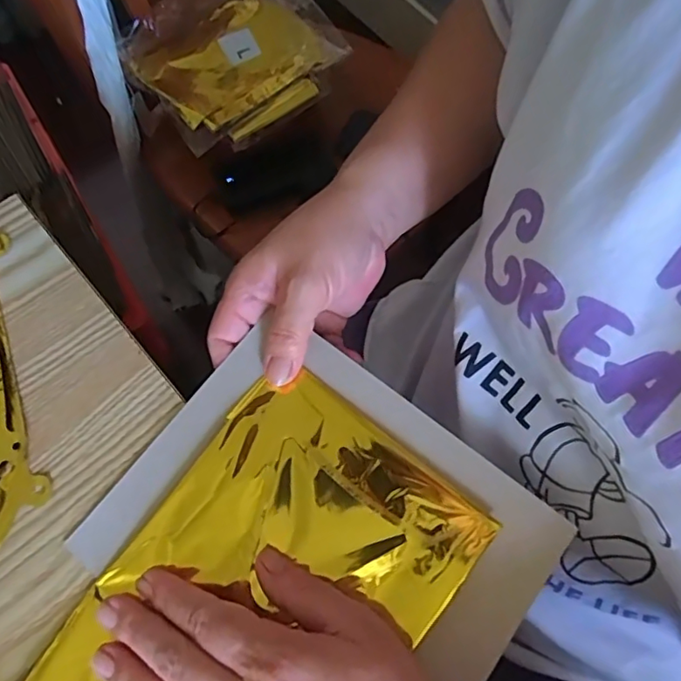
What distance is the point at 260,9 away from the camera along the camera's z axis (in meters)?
0.78

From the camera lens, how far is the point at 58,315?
31.9cm

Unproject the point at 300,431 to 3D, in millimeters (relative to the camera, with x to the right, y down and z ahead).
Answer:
(-21, 48, 296)

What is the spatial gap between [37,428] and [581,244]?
27.8 centimetres

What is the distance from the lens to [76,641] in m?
0.26

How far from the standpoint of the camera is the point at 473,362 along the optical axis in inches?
12.92

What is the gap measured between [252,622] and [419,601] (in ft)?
0.26

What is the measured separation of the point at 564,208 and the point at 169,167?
75.7 centimetres

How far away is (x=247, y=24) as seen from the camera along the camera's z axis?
766 mm

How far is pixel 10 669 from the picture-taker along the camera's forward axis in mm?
257

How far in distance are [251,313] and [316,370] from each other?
0.158 ft

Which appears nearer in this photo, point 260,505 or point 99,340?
point 260,505

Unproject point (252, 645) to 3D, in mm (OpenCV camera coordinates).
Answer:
(-36, 122, 227)

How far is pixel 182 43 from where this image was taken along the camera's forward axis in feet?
2.44

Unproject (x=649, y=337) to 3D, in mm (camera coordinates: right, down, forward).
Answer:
(108, -1, 204)

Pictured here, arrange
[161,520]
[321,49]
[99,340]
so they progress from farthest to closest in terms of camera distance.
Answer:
1. [321,49]
2. [99,340]
3. [161,520]

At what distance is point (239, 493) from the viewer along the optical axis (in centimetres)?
28.4

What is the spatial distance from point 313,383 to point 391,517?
0.260 ft

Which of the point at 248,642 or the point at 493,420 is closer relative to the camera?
the point at 248,642

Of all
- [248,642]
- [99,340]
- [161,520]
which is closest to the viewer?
[248,642]

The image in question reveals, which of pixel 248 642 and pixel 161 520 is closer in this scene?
pixel 248 642

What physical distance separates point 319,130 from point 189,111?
17.8cm

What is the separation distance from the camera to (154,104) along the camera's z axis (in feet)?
2.86
